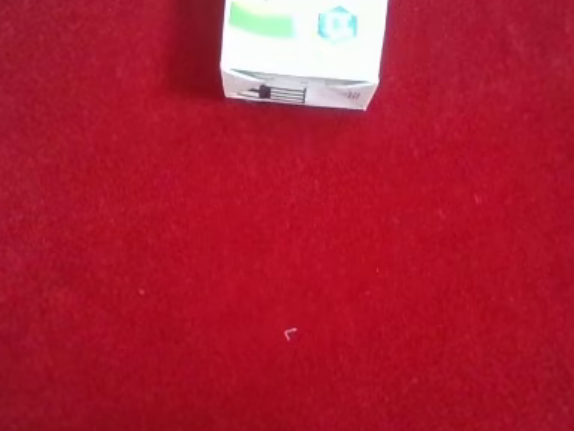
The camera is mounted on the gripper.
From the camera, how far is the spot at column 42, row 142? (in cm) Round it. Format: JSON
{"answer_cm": 39}
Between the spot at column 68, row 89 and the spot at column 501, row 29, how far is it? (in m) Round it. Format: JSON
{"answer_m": 0.19}
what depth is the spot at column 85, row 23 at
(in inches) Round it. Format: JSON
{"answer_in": 16}
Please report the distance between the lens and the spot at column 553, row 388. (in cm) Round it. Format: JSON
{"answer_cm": 37}
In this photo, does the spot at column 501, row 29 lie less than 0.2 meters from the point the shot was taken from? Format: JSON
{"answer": false}
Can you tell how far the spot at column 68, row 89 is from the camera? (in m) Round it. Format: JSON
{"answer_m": 0.40}
